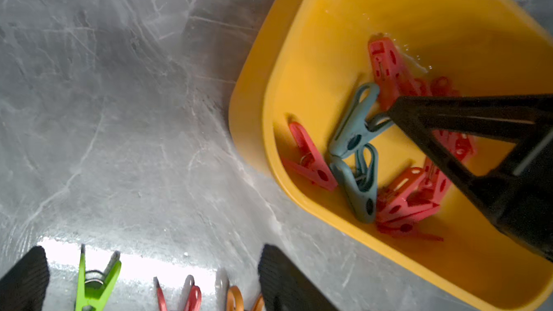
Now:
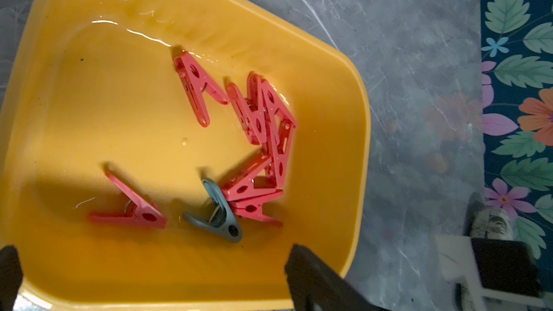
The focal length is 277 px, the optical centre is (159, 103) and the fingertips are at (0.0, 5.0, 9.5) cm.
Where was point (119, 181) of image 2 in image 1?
[304, 133]
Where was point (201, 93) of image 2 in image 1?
[393, 80]
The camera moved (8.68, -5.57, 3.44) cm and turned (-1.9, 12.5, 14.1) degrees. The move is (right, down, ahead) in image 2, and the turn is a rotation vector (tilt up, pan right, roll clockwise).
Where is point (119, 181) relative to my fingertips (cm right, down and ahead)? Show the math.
In image 1: (304, 133)
Lens distortion: small
With the camera's turn undone = (304, 133) rotated by (1.9, -12.5, -14.1) degrees = (236, 96)
Parallax in x = 236 - 119 = 117 px
Pixels from centre = 236 - 159 = 77 px
Depth = (focal length * move right - pixels from centre * move ahead) / parallax = (277 * 8.68 - 77 * 3.44) / 117 = (2404.36 - 264.88) / 117 = 2139.48 / 117 = 18.3 cm
Right of the camera ≈ -2.7 cm
Down from the camera ≈ 4.8 cm
From the fingertips = (right, down, depth) - fingertips = (-2.7, 4.8, 18.3) - (0.0, 5.0, 9.5) = (-2.7, -0.2, 8.8) cm
Is that point where the fingertips would close? no
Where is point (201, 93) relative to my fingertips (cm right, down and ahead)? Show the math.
In image 1: (393, 80)
Lens distortion: small
With the camera's turn undone = (393, 80) rotated by (1.9, -12.5, -14.1) degrees = (294, 32)
Parallax in x = 294 - 201 = 93 px
Pixels from centre = 294 - 159 = 135 px
Depth = (focal length * move right - pixels from centre * move ahead) / parallax = (277 * 8.68 - 135 * 3.44) / 93 = (2404.36 - 464.4) / 93 = 1939.96 / 93 = 20.9 cm
Right of the camera = (x - centre x) * depth / focal length = (201 - 159) * 20.9 / 277 = 3.2 cm
Down from the camera = (y - centre y) * depth / focal length = (93 - 103) * 20.9 / 277 = -0.8 cm
From the fingertips = (right, down, depth) - fingertips = (3.2, -0.8, 20.9) - (0.0, 5.0, 9.5) = (3.2, -5.8, 11.4) cm
Is that point where the fingertips would close? no
